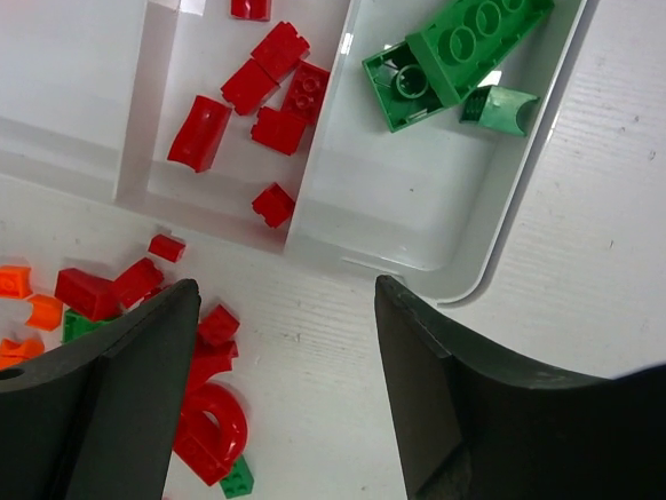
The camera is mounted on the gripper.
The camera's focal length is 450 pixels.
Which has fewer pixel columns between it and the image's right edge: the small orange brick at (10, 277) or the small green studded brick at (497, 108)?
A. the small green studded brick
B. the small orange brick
A. the small green studded brick
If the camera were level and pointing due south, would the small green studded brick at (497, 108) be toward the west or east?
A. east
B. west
B. west
